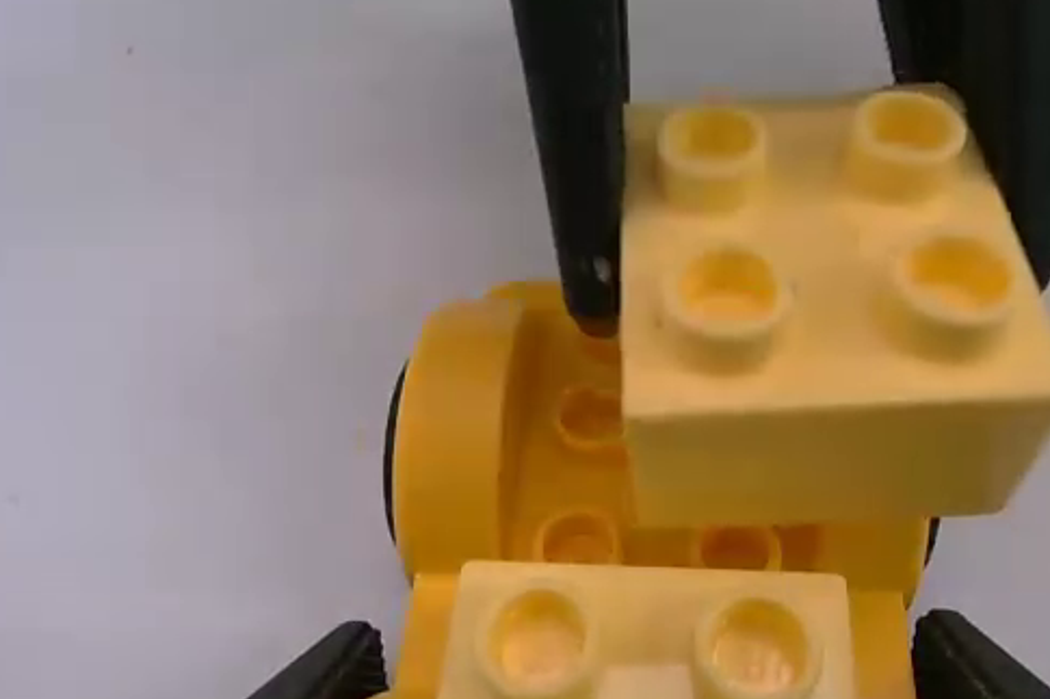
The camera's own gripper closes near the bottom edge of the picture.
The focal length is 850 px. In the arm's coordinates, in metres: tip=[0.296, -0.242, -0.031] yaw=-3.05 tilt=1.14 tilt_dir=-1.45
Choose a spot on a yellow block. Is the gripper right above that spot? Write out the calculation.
Yellow block: pixel (512, 470)
Going straight down, the gripper lands at: (652, 665)
Error right in the image ≈ -0.014 m
Error up in the image ≈ 0.013 m
Image right, in the arm's axes = (cos(yaw), sin(yaw)) = (cos(-3.05), sin(-3.05)) = (-0.996, -0.091)
Image up, in the arm's axes = (-sin(yaw), cos(yaw)) = (0.091, -0.996)
Move = error right × image right + error up × image up = -0.014 × (-0.996, -0.091) + 0.013 × (0.091, -0.996) = (0.015, -0.012) m
Goal = tip + move = (0.296, -0.242) + (0.015, -0.012) = (0.311, -0.254) m
Length of the move = √(0.015² + (-0.012)²) = 0.019 m
Lined up (within 0.02 m)? 0.019 < 0.02, so yes
